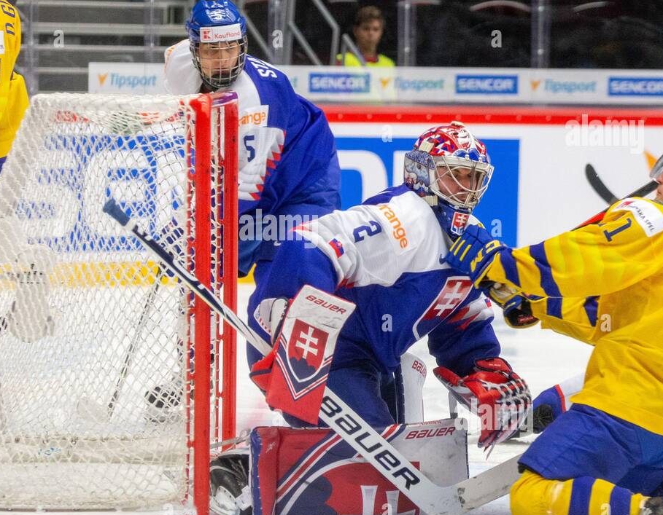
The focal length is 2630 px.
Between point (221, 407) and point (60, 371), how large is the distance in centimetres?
94

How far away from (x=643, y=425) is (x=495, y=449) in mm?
2159

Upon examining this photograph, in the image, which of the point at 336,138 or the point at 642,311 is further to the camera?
the point at 336,138

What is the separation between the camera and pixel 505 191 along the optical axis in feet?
46.7

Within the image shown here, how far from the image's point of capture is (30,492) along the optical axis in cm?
593

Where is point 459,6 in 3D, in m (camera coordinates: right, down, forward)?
(0.75, -1.48, 15.56)

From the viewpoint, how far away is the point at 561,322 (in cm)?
658

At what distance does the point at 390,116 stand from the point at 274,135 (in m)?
6.98

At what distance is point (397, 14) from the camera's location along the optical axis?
1522cm

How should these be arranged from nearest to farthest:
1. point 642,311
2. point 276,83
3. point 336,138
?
point 642,311, point 276,83, point 336,138

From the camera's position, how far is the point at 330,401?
19.0ft

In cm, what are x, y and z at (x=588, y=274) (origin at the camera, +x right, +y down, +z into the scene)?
(54, 4, 558)

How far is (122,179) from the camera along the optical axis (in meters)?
6.35

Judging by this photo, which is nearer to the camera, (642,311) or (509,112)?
(642,311)

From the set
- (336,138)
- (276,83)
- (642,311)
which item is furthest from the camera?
(336,138)

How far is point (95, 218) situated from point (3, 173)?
0.26 metres

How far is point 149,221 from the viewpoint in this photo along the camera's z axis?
6465mm

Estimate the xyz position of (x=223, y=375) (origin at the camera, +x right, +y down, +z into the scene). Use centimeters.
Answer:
(-28, 30, 676)

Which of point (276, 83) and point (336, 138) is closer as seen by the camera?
point (276, 83)

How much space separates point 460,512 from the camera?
608 cm

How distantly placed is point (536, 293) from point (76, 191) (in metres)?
1.22

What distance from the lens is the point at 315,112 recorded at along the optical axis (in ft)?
26.0

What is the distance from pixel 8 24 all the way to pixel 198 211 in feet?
7.59
